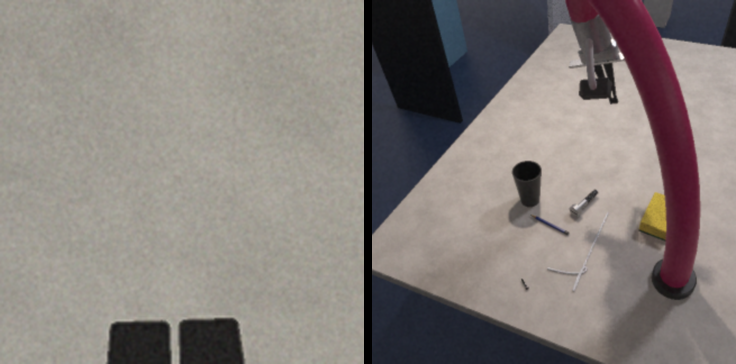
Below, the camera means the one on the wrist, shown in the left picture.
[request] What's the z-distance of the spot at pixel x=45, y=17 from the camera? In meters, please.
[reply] 0.379 meters
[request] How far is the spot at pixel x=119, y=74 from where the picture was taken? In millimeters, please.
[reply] 387 millimeters
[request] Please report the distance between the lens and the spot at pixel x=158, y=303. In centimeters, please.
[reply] 46.5 centimeters
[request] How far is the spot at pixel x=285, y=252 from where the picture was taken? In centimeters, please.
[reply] 42.3 centimeters
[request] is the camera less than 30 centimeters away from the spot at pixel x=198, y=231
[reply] No
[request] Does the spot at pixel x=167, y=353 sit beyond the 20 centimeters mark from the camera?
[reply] No
